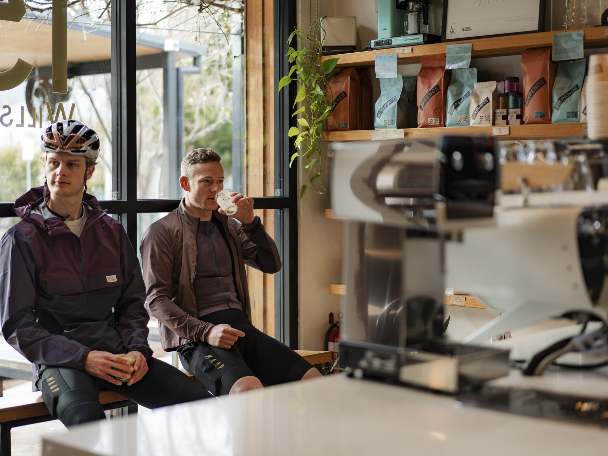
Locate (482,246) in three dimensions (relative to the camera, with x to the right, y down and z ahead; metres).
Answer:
(0.31, 0.03, 1.17)

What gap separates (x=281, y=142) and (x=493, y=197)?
2.57 m

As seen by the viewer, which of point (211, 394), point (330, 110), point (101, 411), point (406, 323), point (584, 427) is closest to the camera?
point (584, 427)

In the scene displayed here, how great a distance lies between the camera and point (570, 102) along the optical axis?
114 inches

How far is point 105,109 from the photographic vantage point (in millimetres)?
2862

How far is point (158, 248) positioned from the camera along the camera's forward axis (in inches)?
109

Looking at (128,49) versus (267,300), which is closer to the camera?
(128,49)

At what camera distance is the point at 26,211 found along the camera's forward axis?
7.78ft

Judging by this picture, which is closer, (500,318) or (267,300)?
(500,318)

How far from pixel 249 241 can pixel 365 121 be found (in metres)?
0.98

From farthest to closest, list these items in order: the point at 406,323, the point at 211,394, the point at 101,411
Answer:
the point at 211,394
the point at 101,411
the point at 406,323

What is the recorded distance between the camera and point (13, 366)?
255 cm

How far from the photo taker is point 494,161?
1.13m

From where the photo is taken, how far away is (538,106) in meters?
2.93

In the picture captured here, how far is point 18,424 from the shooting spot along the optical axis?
2.20 metres

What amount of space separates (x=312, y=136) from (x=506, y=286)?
240 cm

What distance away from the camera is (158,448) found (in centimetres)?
92

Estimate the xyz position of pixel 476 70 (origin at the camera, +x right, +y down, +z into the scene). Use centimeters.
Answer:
(81, -74, 313)

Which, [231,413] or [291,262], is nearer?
[231,413]

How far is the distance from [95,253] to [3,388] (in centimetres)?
64

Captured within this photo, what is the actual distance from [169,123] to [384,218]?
2.12 m

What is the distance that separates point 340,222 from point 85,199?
165 centimetres

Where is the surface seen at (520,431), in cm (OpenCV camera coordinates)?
(32, 30, 97)
